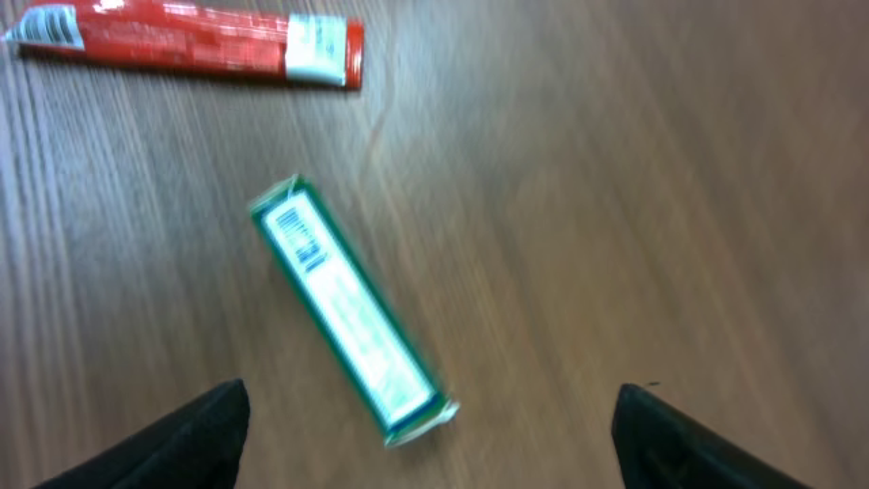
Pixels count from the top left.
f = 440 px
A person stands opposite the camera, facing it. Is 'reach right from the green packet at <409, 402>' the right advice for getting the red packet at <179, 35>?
Yes.
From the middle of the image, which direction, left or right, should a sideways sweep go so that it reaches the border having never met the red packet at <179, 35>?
Right.
